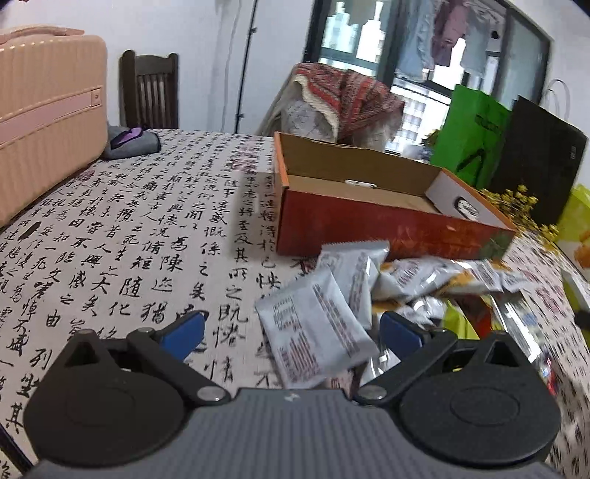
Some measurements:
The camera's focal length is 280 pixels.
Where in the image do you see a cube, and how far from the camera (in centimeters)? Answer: This image doesn't seem to have a cube in it.
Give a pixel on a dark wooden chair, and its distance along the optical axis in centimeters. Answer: (149, 90), 75 cm
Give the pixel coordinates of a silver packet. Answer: (313, 331)
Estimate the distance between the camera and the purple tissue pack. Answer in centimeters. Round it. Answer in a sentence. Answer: I can't find the purple tissue pack in this picture.
